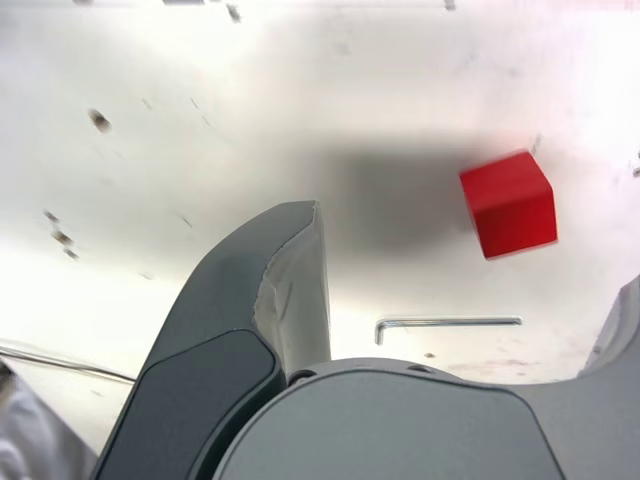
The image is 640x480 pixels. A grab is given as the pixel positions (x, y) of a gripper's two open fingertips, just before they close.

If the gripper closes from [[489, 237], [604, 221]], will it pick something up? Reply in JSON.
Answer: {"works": false, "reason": "finger_hits_object"}

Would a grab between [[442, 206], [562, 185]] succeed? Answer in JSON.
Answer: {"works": true}

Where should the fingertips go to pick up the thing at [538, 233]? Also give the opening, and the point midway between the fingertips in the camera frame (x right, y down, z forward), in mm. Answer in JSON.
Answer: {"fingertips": [[448, 212], [558, 178]], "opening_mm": 63, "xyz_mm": [110, -26, 233]}

